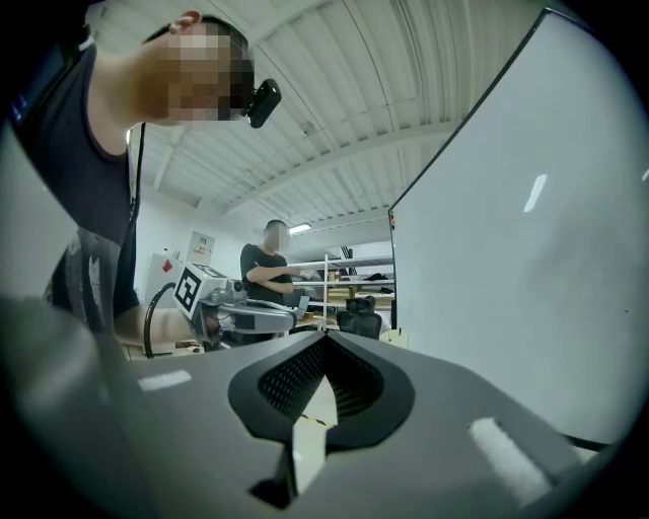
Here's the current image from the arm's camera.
Camera distance of the surface at x=364, y=299? 57.9 inches
What's the camera's distance to the surface at x=446, y=322? 17.3 inches
camera to the surface at x=302, y=210 distance pls 120.5 inches
Is the distance from the camera to the surface at x=455, y=203 smaller than the distance from the camera to the surface at x=238, y=291? Yes or no? no
Give me the range from the camera to the surface at x=327, y=140. 60.9 inches
